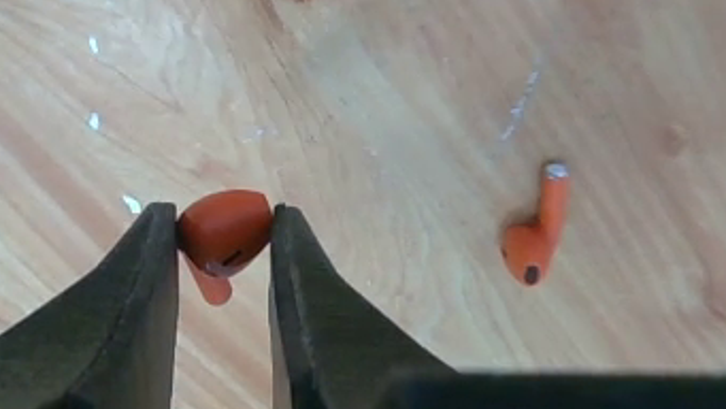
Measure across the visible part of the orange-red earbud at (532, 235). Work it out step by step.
Physical size: about 3.3 cm
Opposite edges: (517, 281), (557, 161)
Apparent size = sqrt((557 - 517)^2 + (281 - 161)^2) = 126 px
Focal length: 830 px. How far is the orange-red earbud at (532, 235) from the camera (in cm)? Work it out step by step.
Distance from the camera = focal length * physical size / apparent size = 830 * 3.3 / 126 = 21.7 cm
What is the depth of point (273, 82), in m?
0.203
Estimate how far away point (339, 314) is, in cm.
9.5
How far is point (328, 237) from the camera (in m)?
0.226
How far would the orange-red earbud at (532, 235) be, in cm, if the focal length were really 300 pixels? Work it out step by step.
Distance from the camera = focal length * physical size / apparent size = 300 * 3.3 / 126 = 7.9 cm
